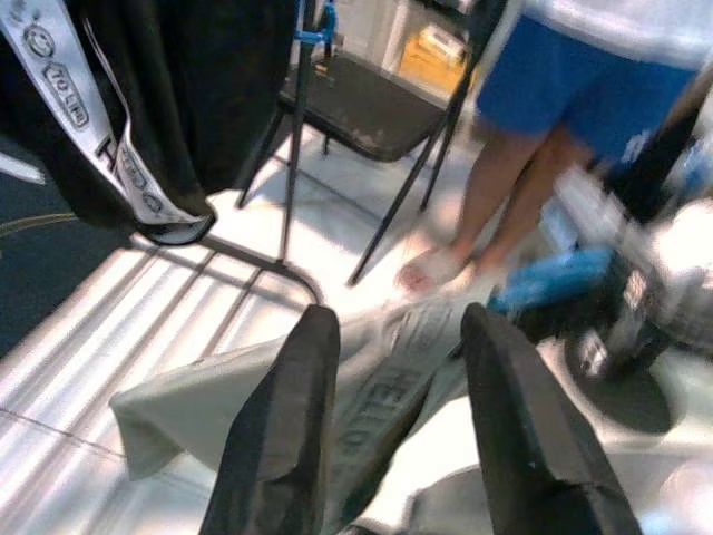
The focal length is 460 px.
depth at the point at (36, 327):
83.9 centimetres
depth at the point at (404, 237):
129.2 centimetres
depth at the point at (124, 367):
83.7 centimetres
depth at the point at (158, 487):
72.8 centimetres
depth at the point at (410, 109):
102.1 centimetres
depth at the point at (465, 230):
117.2 centimetres
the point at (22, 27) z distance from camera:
26.0 centimetres
